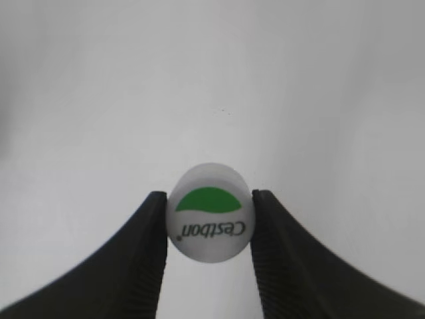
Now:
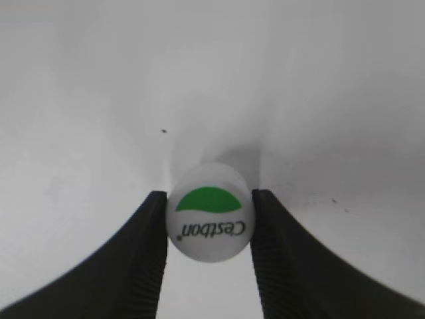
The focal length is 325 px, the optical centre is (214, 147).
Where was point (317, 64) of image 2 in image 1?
[208, 46]
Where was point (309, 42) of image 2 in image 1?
[202, 37]
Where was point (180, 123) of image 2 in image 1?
[149, 84]
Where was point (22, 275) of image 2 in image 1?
[73, 186]
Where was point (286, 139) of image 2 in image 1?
[201, 85]
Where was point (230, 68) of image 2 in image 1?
[169, 54]
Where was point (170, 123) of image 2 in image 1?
[144, 85]
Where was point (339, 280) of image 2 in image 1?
on the gripper
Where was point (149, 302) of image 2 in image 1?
on the gripper
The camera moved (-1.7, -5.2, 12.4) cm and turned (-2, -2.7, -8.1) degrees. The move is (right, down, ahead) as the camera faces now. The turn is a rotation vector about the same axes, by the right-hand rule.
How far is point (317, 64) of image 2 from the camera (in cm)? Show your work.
Match in image 1: (208, 46)
Lens distortion: small
With the camera's turn undone = (208, 46) rotated by (2, 2.7, 8.1) degrees = (239, 35)
Parallax in x = 239 - 317 = -78 px
Pixels from centre = 239 - 214 = 25 px
Depth = (focal length × move right - pixels from centre × move ahead) / parallax = (325 × (-1.7) - 25 × 12.4) / (-78) = (-552.5 - 310) / (-78) = -862.5 / (-78) = 11.1 cm
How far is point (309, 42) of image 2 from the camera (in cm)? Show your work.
Match in image 1: (202, 37)
Lens distortion: small
With the camera's turn undone = (202, 37) rotated by (2, 2.7, 8.1) degrees = (234, 25)
Parallax in x = 234 - 309 = -75 px
Pixels from centre = 234 - 214 = 20 px
Depth = (focal length × move right - pixels from centre × move ahead) / parallax = (325 × (-1.7) - 20 × 12.4) / (-75) = (-552.5 - 248) / (-75) = -800.5 / (-75) = 10.7 cm
